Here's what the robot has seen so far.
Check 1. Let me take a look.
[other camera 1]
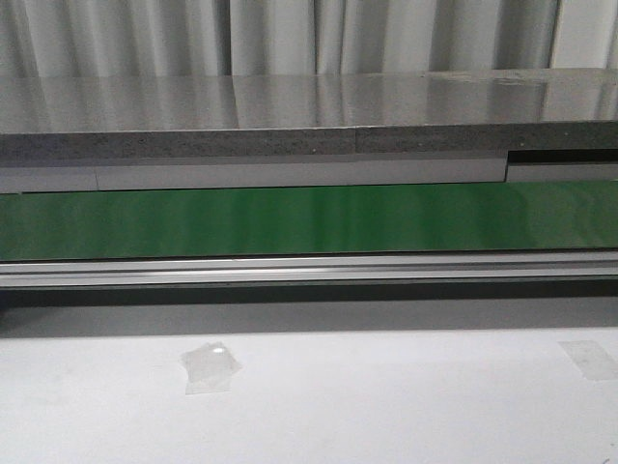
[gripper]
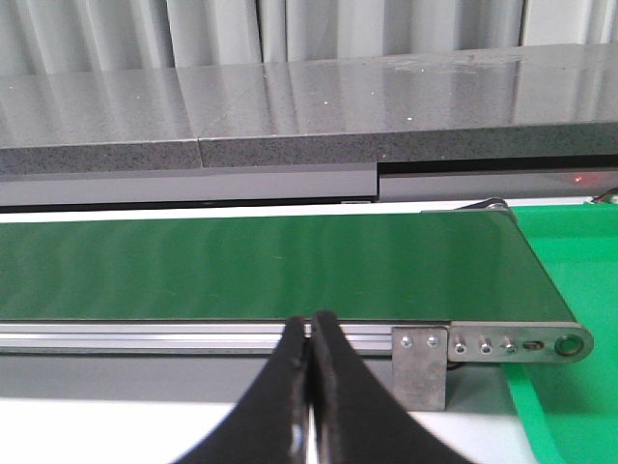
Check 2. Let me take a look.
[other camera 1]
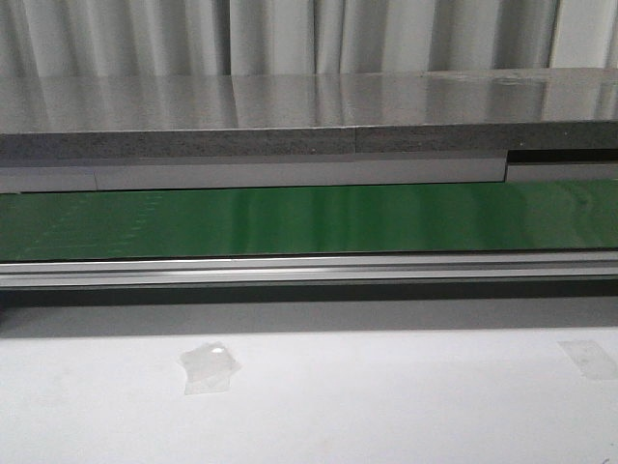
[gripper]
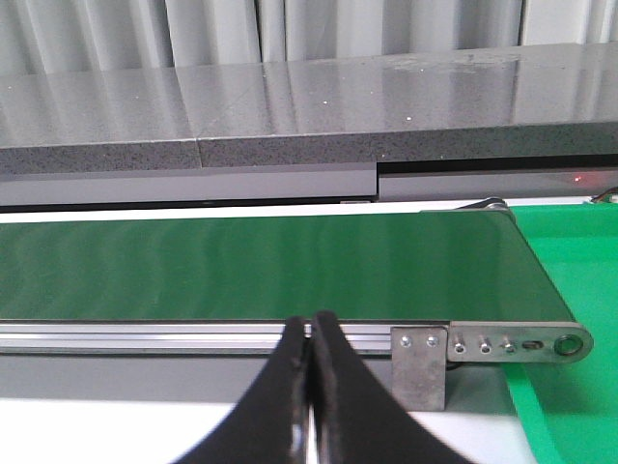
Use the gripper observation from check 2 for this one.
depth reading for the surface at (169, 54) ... 121.5 centimeters
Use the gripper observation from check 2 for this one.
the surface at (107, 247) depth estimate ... 40.7 centimeters
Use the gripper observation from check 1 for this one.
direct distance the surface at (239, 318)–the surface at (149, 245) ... 14.0 centimeters
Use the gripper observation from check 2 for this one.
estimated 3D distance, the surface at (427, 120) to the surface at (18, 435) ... 51.2 centimeters
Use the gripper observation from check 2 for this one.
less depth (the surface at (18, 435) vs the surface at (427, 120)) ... the surface at (18, 435)
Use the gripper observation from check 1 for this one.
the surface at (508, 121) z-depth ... 56.7 centimeters
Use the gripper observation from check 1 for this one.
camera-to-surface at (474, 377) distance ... 34.4 centimeters
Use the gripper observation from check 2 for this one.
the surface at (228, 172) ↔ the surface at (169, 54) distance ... 73.9 centimeters
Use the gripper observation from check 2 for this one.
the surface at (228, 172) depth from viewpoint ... 61.8 centimeters
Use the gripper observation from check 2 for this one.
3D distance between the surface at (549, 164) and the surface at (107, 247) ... 50.4 centimeters
